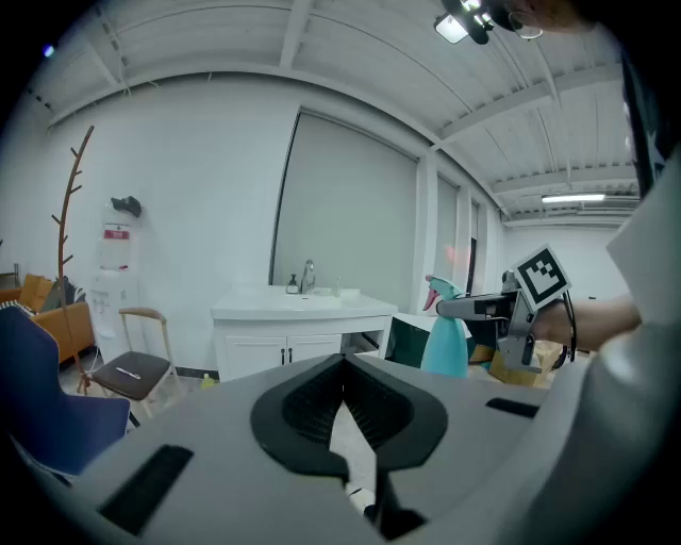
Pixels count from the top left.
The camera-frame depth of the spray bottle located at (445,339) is 208 millimetres.
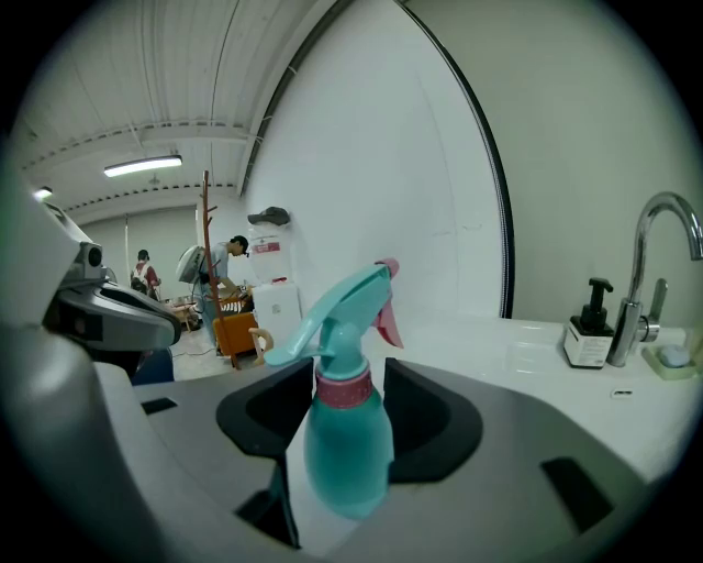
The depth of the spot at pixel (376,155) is 452 millimetres.
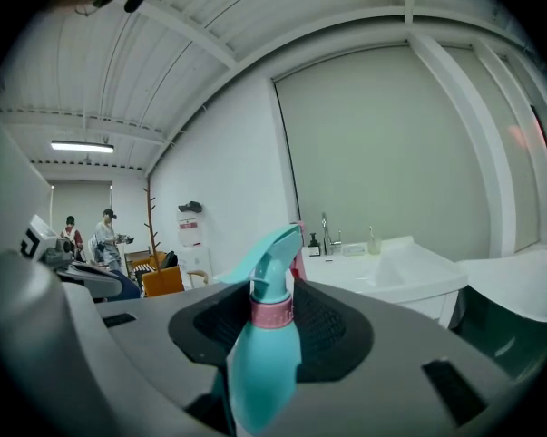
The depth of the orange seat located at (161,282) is 1188 millimetres.
